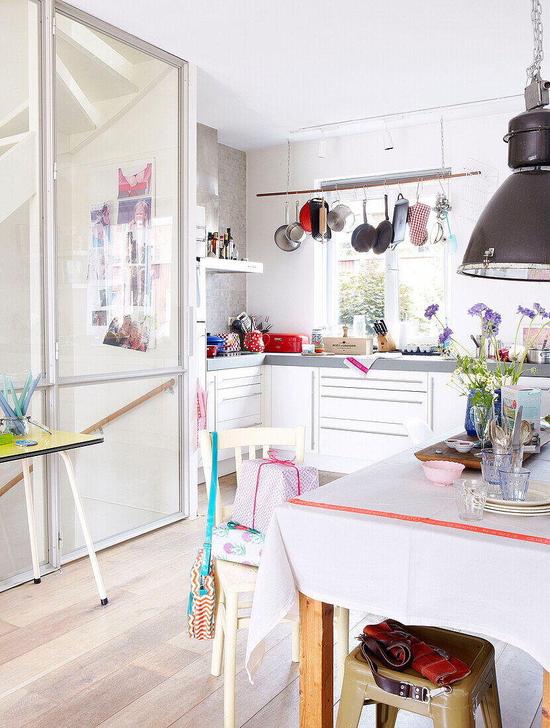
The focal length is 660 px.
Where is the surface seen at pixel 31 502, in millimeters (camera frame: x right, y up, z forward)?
(-1093, -623, 2965)

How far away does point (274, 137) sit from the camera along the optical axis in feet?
18.3

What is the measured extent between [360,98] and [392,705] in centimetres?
407

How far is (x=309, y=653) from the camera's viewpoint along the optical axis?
1.63 meters

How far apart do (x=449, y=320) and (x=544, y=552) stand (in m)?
4.08

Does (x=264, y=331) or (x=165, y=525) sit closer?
(x=165, y=525)

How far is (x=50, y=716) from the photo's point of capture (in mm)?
2016

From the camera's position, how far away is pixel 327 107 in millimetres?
4781

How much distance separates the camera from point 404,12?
10.9 feet

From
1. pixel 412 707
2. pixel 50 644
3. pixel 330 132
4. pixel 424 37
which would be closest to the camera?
pixel 412 707

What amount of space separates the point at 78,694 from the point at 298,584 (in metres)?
1.00

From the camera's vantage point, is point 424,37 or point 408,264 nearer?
point 424,37

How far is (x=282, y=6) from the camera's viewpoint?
323 cm

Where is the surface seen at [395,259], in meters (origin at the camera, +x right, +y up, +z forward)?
(1.02, 0.88, 5.58)

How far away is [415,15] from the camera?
3.34 m

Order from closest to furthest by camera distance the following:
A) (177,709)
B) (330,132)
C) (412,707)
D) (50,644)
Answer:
1. (412,707)
2. (177,709)
3. (50,644)
4. (330,132)

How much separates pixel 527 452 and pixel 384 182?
3.66 m

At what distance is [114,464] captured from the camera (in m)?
3.54

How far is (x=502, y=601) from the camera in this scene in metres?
1.37

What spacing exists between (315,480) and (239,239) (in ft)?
14.0

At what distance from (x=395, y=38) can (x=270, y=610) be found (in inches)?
126

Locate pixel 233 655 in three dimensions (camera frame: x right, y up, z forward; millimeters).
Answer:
(-121, -855, 1935)

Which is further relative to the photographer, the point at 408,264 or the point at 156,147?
the point at 408,264
